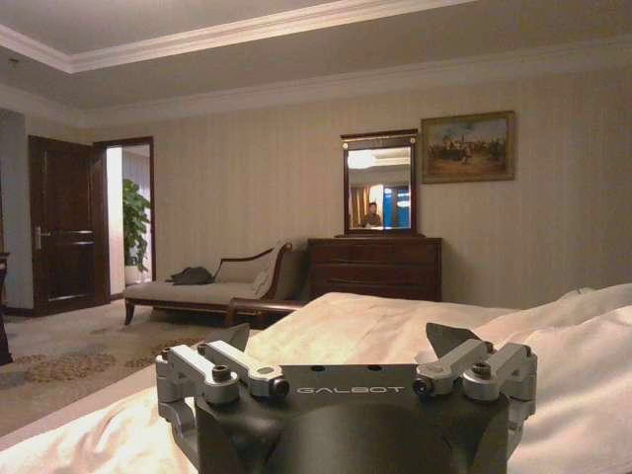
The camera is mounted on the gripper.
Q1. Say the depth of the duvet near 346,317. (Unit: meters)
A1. 1.451

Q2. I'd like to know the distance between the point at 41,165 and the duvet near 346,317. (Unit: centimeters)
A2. 414.6

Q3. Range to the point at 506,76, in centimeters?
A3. 332.0

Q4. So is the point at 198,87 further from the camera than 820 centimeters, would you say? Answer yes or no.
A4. no

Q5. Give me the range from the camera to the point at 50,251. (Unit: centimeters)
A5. 417.8

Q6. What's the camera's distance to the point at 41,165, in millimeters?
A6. 4086

